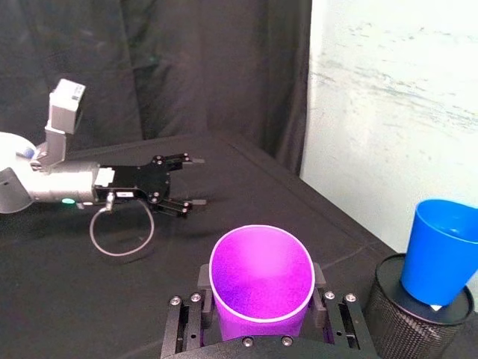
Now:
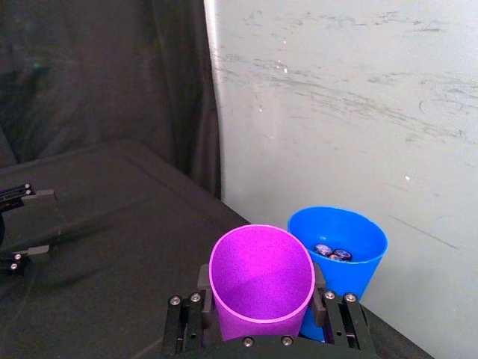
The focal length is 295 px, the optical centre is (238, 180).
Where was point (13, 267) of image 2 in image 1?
[183, 211]
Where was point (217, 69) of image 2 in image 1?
[314, 73]
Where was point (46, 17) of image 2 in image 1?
[185, 22]
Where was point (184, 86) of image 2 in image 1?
[282, 87]
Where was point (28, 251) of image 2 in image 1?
[192, 202]
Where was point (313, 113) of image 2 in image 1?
[410, 122]
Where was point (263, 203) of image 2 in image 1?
[340, 203]
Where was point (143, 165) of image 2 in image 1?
[244, 153]
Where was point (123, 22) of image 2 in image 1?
[242, 28]
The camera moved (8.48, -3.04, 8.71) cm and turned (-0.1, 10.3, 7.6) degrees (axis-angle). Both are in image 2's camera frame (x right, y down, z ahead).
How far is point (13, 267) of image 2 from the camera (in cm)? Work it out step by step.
Match in image 1: (183, 211)
Lens distortion: small
Without the rotation = (183, 211) rotated by (0.1, -10.3, -7.6) degrees = (131, 223)
Shift in x = 131 − 13 = 118 px
Pixels from centre = 131 − 238 = -107 px
Depth = (focal length × move right − pixels from centre × move ahead) ÷ shift = (295 × 8.48 − (-107) × 8.71) ÷ 118 = (2501.6 − (-931.97)) ÷ 118 = 3433.57 ÷ 118 = 29.1 cm
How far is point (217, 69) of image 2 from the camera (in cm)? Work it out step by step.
Match in image 1: (314, 73)
Lens distortion: small
Without the rotation = (314, 73) rotated by (0.1, -10.3, -7.6) degrees = (245, 70)
Shift in x = 245 − 217 = 28 px
Pixels from centre = 245 − 238 = 7 px
Depth = (focal length × move right − pixels from centre × move ahead) ÷ shift = (295 × 8.48 − 7 × 8.71) ÷ 28 = (2501.6 − 60.97) ÷ 28 = 2440.63 ÷ 28 = 87.2 cm
